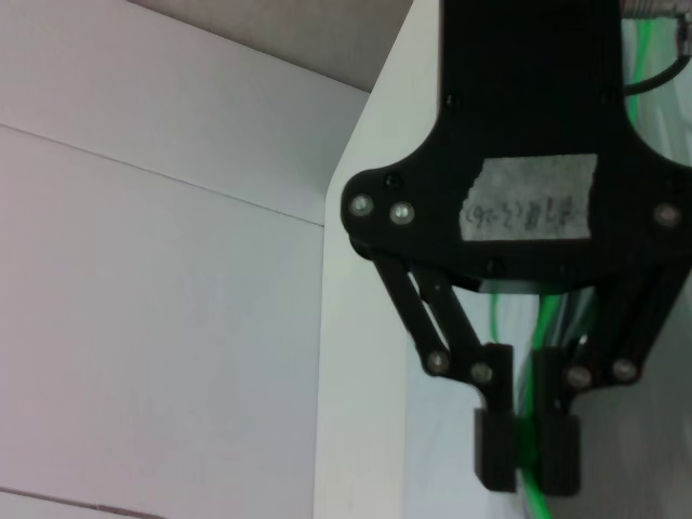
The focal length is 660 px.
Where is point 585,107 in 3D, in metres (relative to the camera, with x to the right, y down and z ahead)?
(0.054, -0.034, 0.145)

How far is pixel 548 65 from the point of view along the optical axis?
15.0 centimetres

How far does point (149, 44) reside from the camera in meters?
0.90

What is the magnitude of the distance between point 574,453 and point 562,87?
7.9cm

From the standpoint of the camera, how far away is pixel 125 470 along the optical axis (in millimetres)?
502

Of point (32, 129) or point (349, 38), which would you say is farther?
point (349, 38)

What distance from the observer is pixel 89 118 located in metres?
0.76

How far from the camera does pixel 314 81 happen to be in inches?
40.07

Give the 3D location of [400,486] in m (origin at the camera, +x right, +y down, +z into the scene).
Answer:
(0.037, 0.133, 0.394)

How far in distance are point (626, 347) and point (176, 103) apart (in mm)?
784

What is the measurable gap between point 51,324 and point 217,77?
47.9 centimetres

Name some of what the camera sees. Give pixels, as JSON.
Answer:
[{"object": "zipper", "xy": [535, 498]}]

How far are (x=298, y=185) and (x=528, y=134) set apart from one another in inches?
27.30

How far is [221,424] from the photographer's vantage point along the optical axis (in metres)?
0.56

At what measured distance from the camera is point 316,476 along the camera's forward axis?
1.833ft

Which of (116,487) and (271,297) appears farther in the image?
(271,297)

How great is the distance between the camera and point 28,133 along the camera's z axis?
2.303 ft

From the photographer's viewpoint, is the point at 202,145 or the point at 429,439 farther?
the point at 202,145
